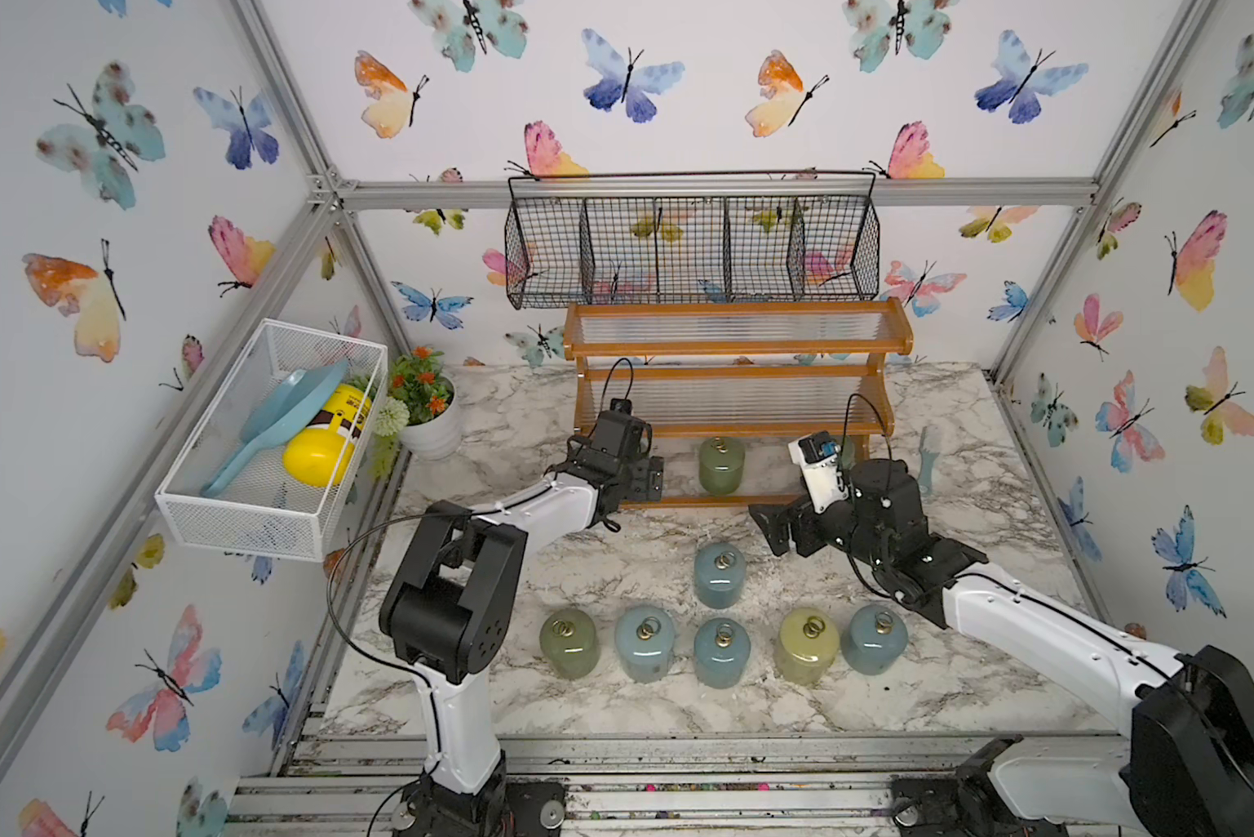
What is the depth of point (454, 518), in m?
0.54
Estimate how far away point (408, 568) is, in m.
0.53
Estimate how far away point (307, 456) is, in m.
0.71
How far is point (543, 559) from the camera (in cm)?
98.1
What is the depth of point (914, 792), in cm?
76.1
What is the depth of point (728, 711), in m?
0.84
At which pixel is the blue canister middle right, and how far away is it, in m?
(720, 567), 0.873 m
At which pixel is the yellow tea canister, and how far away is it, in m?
(808, 637), 0.806 m
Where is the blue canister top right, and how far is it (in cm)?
(722, 647), 80.3 cm
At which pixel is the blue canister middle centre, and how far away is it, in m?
(875, 636), 0.822 m
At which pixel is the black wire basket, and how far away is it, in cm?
(587, 250), 100.8 cm
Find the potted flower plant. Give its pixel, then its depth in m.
(421, 408), 1.031 m
